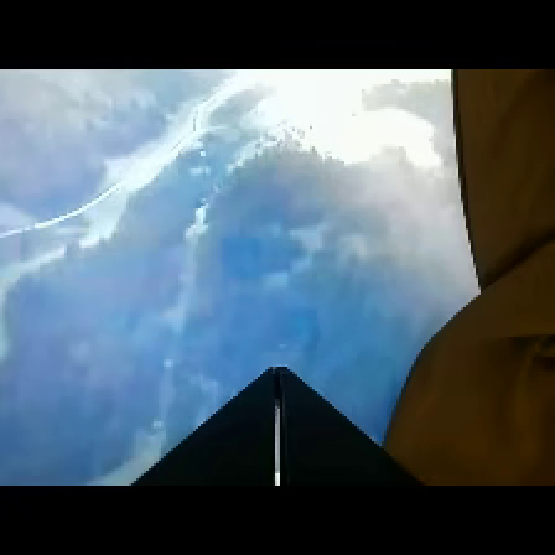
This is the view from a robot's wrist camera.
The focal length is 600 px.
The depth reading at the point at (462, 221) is 353 millimetres.
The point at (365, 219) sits 348 millimetres from the camera.
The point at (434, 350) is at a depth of 344 millimetres.
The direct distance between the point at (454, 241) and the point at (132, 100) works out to 203 millimetres.
